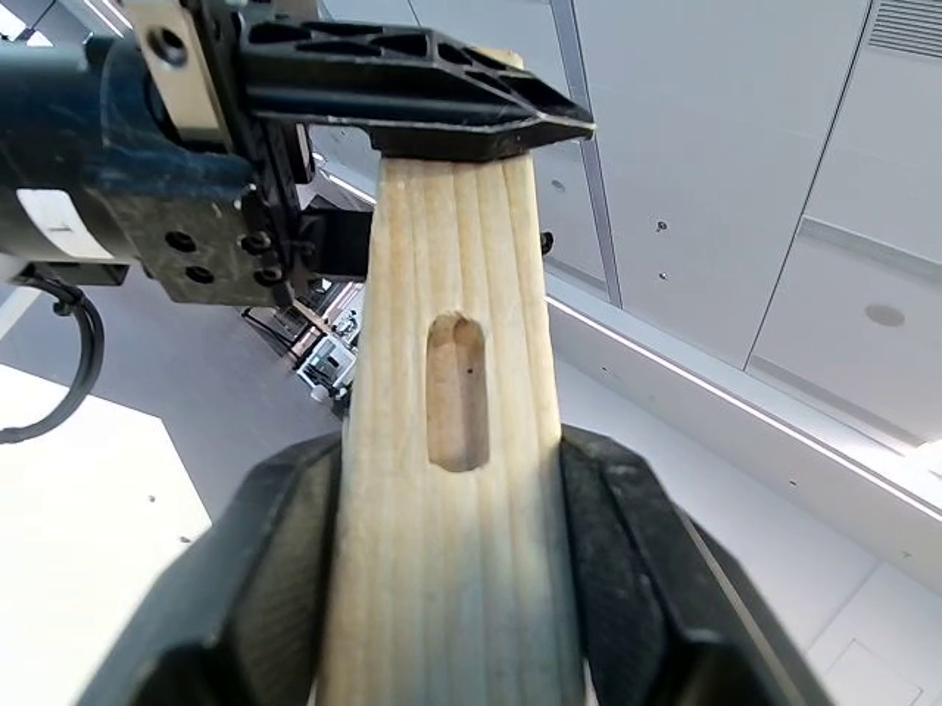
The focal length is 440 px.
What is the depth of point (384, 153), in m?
0.110
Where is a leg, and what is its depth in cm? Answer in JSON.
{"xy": [458, 389], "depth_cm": 9.4}
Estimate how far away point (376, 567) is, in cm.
7.4
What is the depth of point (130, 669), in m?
0.047
